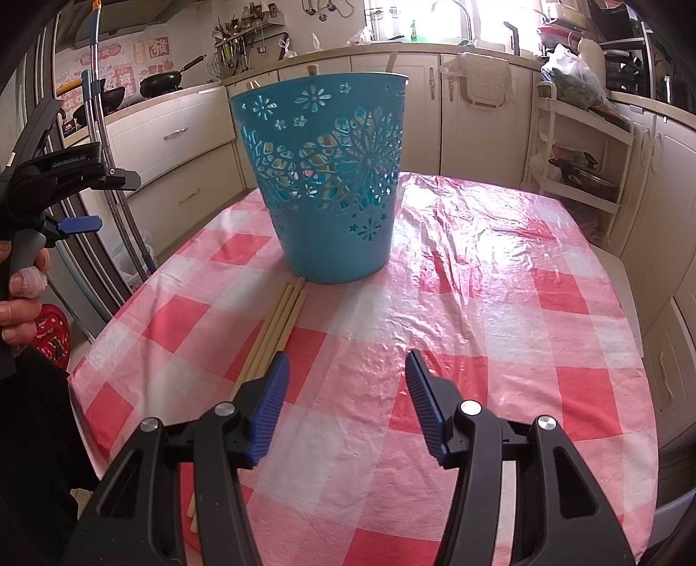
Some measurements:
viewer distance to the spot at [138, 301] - 8.8 in
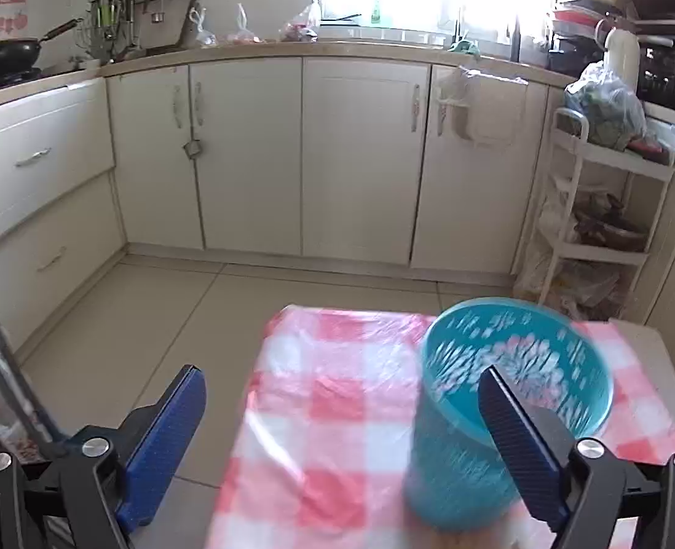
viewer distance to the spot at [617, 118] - 27.4 in
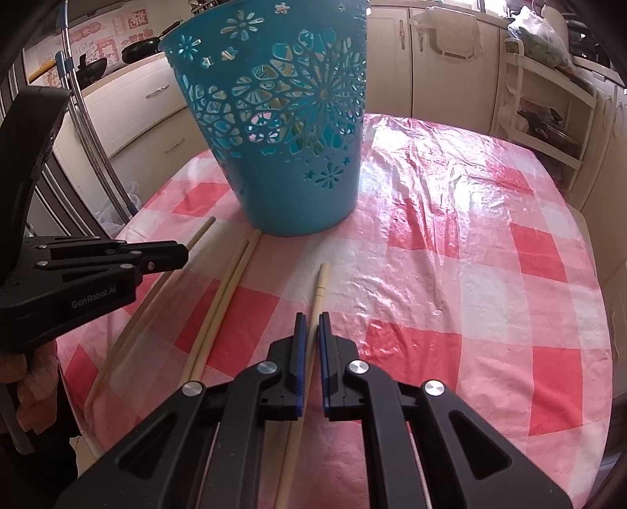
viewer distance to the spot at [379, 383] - 2.7 in
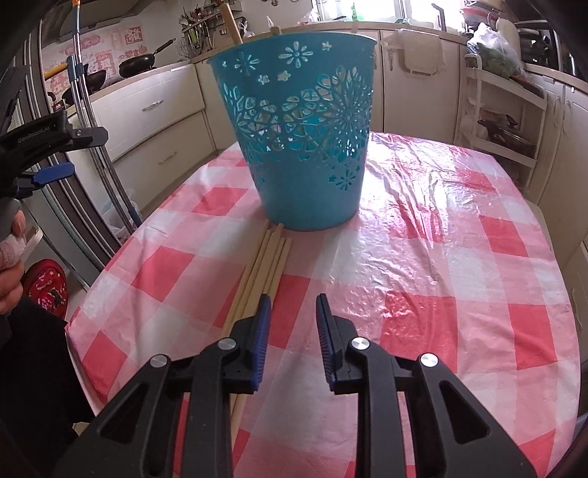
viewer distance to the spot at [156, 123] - 36.1 in
